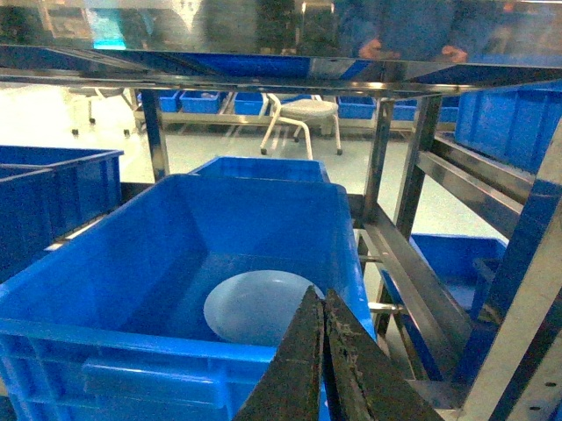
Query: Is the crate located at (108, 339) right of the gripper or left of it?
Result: I'd say left.
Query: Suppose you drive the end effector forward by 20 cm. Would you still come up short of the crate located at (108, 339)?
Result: No
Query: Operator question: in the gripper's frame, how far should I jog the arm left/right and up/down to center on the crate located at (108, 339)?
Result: Go 14.0 cm left and 13.6 cm down.
